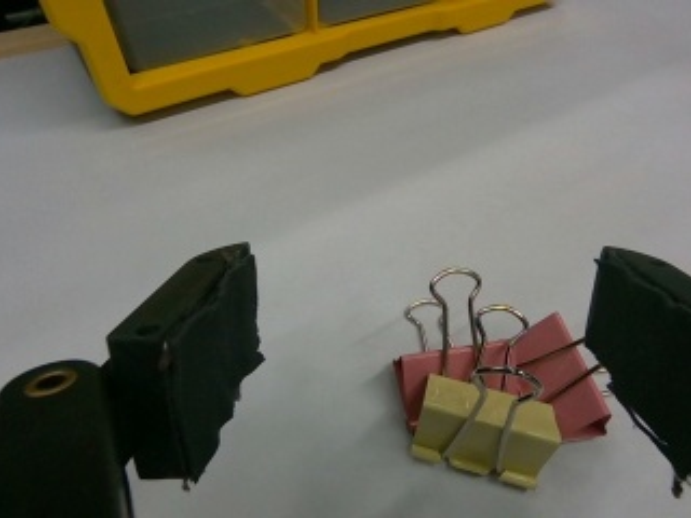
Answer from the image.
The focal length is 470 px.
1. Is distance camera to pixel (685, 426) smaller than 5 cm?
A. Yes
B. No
B.
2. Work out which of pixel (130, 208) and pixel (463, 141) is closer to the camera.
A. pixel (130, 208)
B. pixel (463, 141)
A.
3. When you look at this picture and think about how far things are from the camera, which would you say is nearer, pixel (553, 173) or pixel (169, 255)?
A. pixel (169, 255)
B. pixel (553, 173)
A.
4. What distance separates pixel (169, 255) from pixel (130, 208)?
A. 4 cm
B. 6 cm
A.
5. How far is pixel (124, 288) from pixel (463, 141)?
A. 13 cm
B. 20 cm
B.
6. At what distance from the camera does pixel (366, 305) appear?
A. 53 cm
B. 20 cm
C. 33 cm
B.
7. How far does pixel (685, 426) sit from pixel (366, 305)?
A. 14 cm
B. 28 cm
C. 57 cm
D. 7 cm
A.
